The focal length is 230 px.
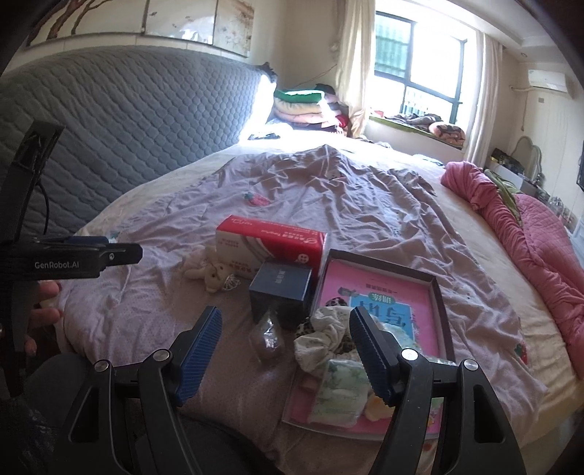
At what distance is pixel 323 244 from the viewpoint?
0.340 meters

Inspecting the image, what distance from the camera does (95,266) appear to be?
11.2 cm

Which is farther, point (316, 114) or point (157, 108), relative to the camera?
point (316, 114)

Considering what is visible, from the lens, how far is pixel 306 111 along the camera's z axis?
165.9cm

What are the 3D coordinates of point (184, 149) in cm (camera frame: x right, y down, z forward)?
(-44.1, -42.7, 82.2)

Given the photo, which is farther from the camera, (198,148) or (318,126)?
(318,126)

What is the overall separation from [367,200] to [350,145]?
0.916 metres

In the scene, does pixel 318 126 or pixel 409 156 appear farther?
pixel 318 126

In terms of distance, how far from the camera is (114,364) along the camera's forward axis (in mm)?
216

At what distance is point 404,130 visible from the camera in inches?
92.02

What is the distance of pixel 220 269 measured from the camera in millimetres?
346

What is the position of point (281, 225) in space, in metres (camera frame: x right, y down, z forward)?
(-0.010, -0.041, 0.379)

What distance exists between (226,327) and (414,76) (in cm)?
392.6

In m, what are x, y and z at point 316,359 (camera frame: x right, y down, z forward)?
(0.031, 0.116, 0.220)

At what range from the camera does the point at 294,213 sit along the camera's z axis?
561 millimetres

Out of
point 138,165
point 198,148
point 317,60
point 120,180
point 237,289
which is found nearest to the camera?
point 237,289

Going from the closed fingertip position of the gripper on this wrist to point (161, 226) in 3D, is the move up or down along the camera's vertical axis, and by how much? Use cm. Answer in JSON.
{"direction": "up", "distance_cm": 9.2}

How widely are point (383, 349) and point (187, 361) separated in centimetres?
7.7

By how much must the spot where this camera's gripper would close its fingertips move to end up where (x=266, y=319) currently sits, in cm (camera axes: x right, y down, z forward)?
(-2.8, 4.9, 14.2)

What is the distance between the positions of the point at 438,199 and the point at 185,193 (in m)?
0.974

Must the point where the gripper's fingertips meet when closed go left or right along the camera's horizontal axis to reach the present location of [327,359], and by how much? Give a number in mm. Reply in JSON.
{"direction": "right", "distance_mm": 42}

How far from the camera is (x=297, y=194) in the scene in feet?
2.153

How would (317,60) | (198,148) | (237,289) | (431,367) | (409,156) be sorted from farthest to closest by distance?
(317,60) → (409,156) → (198,148) → (237,289) → (431,367)

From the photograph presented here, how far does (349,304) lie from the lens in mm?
343

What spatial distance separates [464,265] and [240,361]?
21.24 inches

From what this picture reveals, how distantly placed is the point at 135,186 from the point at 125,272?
43.4cm

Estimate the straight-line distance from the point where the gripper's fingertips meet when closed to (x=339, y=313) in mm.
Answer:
138
